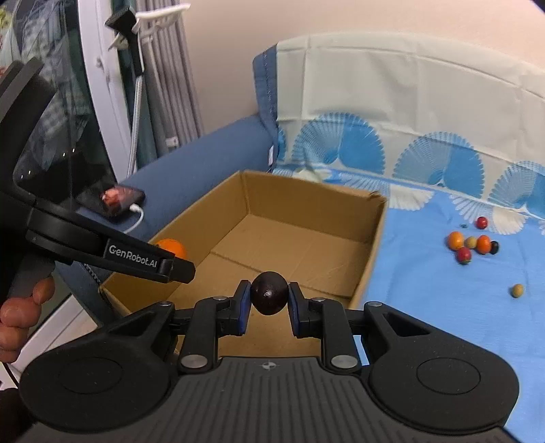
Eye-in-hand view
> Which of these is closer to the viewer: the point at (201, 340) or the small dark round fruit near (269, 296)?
The point at (201, 340)
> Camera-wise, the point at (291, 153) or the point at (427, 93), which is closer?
The point at (427, 93)
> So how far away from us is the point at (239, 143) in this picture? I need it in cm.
63 centimeters
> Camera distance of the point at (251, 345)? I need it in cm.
31 centimeters
